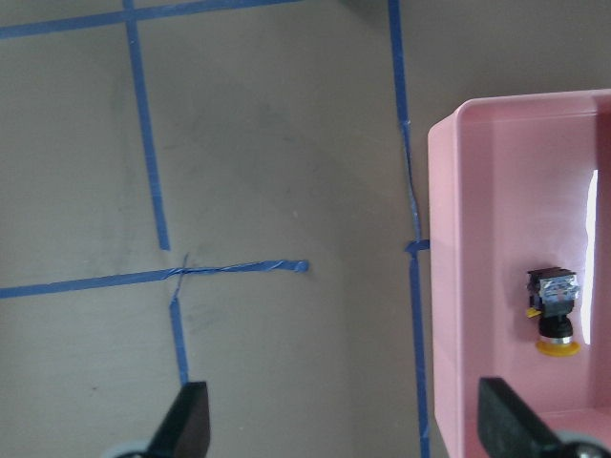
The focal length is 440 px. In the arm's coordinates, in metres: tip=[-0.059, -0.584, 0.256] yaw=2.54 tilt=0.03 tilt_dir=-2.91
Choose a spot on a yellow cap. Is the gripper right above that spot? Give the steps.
Yellow cap: at (558, 350)
Spot straight below the gripper: (316, 268)
Error right in the image ≈ 0.222 m
Error up in the image ≈ -0.078 m
Image right, in the arm's axes = (cos(yaw), sin(yaw)) = (cos(2.54), sin(2.54)) = (-0.824, 0.566)
Image up, in the arm's axes = (-sin(yaw), cos(yaw)) = (-0.566, -0.824)
Move = error right × image right + error up × image up = 0.222 × (-0.824, 0.566) + (-0.078) × (-0.566, -0.824) = (-0.139, 0.190) m
Goal = tip + move = (-0.059, -0.584) + (-0.139, 0.190) = (-0.198, -0.394) m
Distance to move = √((-0.139)² + 0.190²) = 0.235 m
Lined up (within 0.02 m)? 0.235 ≥ 0.02, so no
